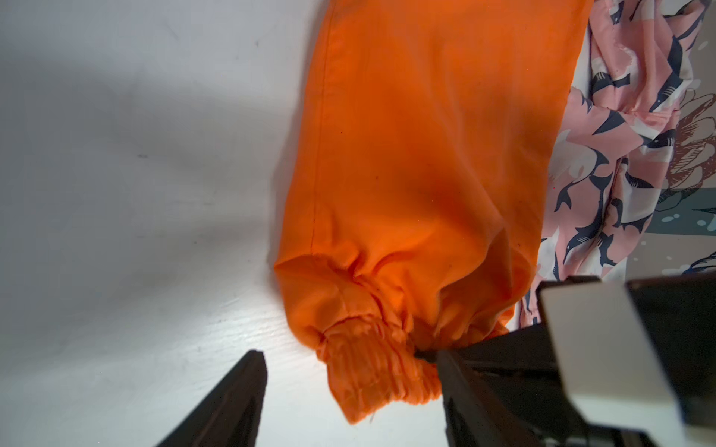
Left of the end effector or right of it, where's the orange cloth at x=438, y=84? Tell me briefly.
It's right for the orange cloth at x=438, y=84.
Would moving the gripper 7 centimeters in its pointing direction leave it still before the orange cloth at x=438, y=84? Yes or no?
yes
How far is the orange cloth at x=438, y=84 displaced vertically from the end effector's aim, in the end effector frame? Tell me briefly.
Shift 8.7 centimeters up to line up.
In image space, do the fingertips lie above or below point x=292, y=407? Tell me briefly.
The fingertips appear above point x=292, y=407 in the shot.
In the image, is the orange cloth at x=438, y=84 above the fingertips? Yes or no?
Yes.
